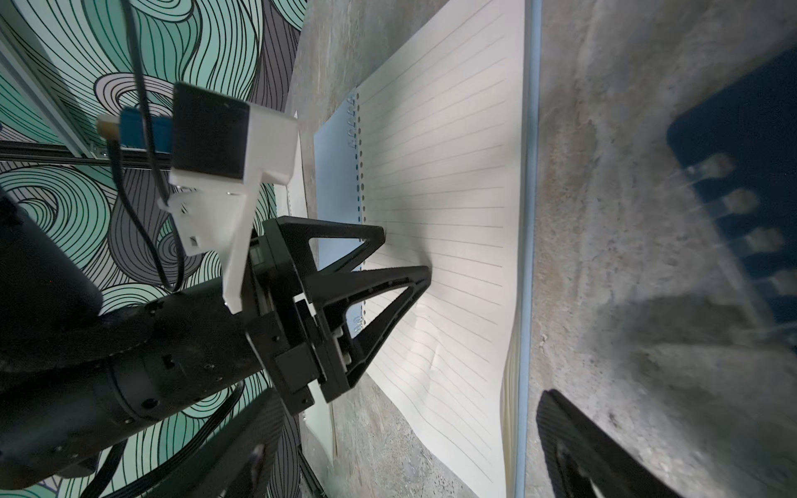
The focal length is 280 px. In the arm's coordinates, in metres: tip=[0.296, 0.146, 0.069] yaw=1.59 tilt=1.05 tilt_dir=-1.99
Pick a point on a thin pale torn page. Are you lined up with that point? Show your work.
Thin pale torn page: pixel (441, 101)
Where the gripper would land if lowered vertically: (525, 357)
Error right in the image ~ -0.059 m
Error up in the image ~ 0.125 m
Image right, in the arm's axes = (cos(yaw), sin(yaw)) = (cos(1.59), sin(1.59)) = (-0.019, 1.000)
Image up, in the arm's axes = (-sin(yaw), cos(yaw)) = (-1.000, -0.019)
Move = error right * image right + error up * image up = -0.059 * (-0.019, 1.000) + 0.125 * (-1.000, -0.019) = (-0.124, -0.061) m
Goal = tip + move = (0.296, 0.146) + (-0.124, -0.061) = (0.172, 0.085) m
Length of the move = sqrt((-0.124)**2 + (-0.061)**2) = 0.138 m
Lined up (within 0.02 m)? 0.138 >= 0.02, so no
